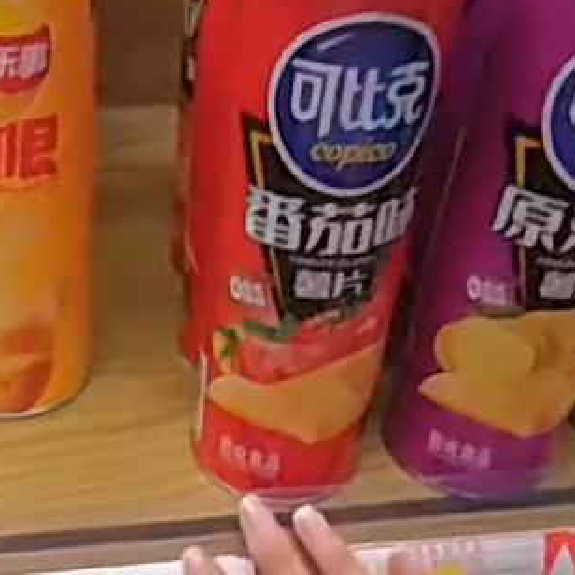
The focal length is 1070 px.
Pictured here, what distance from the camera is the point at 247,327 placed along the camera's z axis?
35.7cm

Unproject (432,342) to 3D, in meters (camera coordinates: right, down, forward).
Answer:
(0.052, 0.020, 0.392)

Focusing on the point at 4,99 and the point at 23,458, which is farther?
the point at 23,458

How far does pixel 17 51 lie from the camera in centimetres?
33.4

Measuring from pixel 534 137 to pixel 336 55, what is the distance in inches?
2.69

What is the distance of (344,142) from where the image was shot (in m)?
0.31

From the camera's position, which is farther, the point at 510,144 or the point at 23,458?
the point at 23,458

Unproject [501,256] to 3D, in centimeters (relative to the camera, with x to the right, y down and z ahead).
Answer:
(6.8, -0.9, 35.1)

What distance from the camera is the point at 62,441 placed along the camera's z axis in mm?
416

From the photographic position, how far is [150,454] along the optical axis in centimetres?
41.4

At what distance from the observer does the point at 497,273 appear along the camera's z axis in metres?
0.35

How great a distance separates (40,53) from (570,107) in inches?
6.29

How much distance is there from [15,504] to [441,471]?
0.530 ft

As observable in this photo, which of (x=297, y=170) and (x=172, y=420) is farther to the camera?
(x=172, y=420)

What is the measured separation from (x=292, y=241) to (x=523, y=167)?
0.238 ft

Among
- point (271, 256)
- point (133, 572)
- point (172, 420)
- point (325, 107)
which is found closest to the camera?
point (325, 107)

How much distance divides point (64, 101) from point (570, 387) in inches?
7.99

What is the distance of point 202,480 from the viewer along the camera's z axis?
0.40 m

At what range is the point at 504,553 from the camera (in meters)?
0.41

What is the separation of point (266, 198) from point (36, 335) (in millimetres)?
127

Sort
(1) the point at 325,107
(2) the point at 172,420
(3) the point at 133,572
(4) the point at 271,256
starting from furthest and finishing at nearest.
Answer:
(2) the point at 172,420, (3) the point at 133,572, (4) the point at 271,256, (1) the point at 325,107

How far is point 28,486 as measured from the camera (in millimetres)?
400

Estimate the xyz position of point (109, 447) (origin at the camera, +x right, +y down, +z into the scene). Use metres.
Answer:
(-0.070, 0.063, 0.416)
